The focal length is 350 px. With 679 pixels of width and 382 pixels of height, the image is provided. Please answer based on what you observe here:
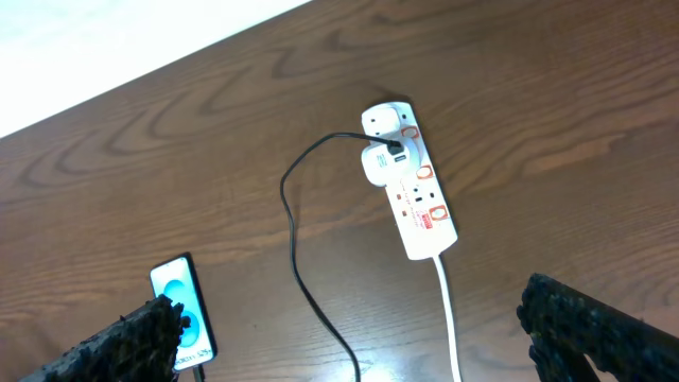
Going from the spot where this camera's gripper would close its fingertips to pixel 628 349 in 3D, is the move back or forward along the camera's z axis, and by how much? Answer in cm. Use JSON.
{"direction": "back", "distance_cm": 3.2}

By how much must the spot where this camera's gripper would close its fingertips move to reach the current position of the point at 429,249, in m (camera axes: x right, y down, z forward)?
(0.114, 0.039, 0.327)

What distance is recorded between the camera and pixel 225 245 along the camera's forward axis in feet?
1.704

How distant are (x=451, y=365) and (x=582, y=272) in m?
0.191

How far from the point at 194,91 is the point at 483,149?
0.455 metres

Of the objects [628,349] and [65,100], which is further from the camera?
[65,100]

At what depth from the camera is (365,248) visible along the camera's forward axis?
1.533 ft

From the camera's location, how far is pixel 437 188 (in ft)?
1.422

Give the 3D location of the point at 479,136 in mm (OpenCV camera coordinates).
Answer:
(187, -69, 449)

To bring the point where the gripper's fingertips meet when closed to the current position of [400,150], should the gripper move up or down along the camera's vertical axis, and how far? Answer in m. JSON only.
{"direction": "up", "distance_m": 0.081}

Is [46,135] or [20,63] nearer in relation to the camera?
[20,63]

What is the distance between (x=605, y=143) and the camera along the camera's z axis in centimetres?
41.1

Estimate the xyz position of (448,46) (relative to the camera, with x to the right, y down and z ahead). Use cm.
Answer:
(15.4, -19.7, 47.3)

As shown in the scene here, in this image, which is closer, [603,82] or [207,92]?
[603,82]

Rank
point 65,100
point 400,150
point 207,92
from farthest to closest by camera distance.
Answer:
point 65,100
point 207,92
point 400,150

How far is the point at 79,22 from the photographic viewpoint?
46.3 centimetres

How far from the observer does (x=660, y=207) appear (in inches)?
15.35

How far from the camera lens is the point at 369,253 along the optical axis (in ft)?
1.525

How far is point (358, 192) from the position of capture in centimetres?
47.9

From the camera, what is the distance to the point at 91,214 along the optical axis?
1.934 ft

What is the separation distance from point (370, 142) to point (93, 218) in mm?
492

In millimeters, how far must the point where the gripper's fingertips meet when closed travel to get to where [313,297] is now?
400

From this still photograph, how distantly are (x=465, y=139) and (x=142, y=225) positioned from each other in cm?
51.4

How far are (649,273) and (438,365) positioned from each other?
26.1 centimetres

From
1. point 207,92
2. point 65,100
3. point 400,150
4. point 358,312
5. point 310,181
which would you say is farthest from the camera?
point 65,100

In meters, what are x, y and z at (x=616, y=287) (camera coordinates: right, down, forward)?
(0.321, 0.112, 0.390)

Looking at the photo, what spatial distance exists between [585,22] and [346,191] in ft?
1.225
